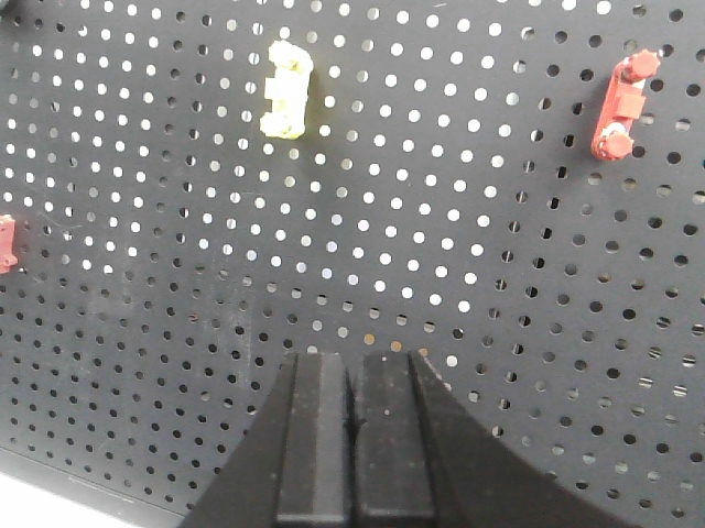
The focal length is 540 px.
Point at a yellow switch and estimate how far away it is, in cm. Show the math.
Location: (285, 89)
Edge pixels: (282, 139), (292, 44)
Size in the image = sqrt((292 - 282)**2 + (139 - 44)**2) = 96 px
True size ~ 4.9 cm
Distance from the camera = focal length * true size / size in the image = 540 * 4.9 / 96 = 27.6 cm
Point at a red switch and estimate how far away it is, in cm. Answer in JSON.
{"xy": [624, 106], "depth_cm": 25.3}
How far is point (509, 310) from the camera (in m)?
0.300
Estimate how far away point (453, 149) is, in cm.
29.7
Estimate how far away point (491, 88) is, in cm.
28.9
